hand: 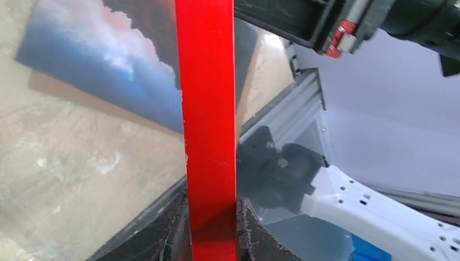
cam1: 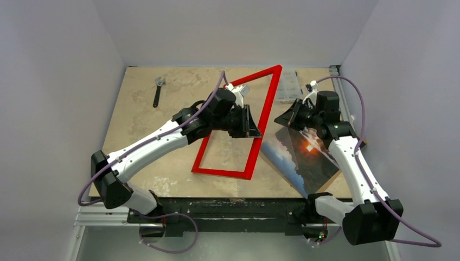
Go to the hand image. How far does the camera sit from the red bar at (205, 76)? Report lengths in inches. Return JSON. {"result_in": 4.5}
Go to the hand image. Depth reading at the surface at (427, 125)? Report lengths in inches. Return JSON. {"result_in": 23.5}
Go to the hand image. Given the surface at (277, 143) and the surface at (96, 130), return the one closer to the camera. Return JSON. {"result": "surface at (96, 130)"}
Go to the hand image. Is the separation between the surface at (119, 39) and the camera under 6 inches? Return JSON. {"result": false}
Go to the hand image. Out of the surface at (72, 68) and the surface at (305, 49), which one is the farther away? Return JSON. {"result": "surface at (305, 49)"}
